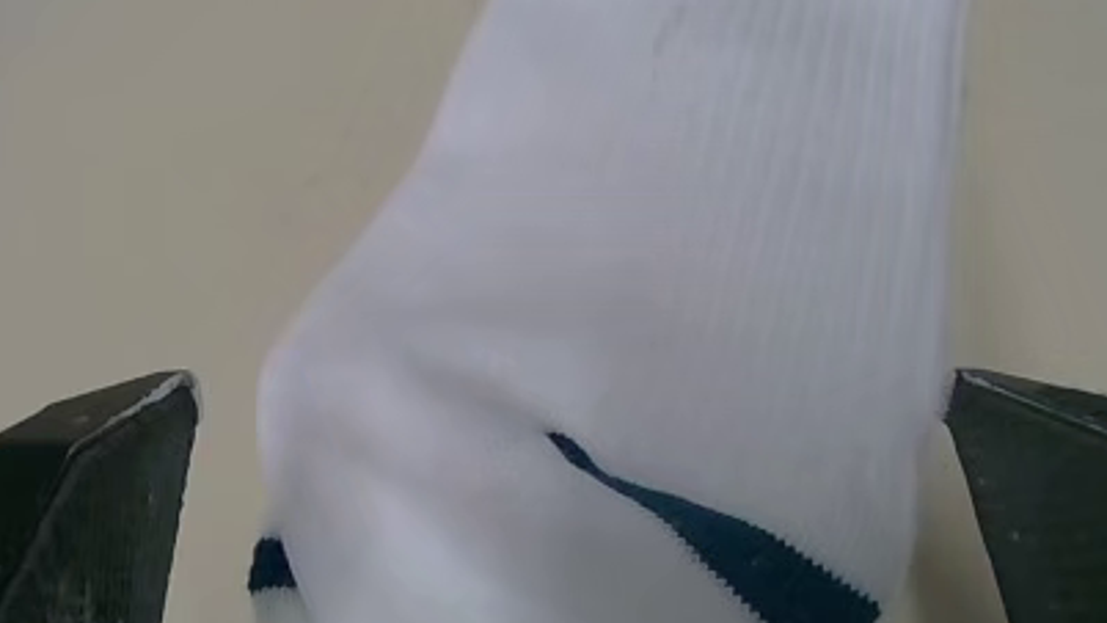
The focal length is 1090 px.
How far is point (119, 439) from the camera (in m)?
0.082
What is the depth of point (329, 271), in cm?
17.1
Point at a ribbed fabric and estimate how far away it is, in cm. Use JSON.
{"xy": [656, 257], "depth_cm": 14.4}
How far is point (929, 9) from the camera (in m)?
0.159
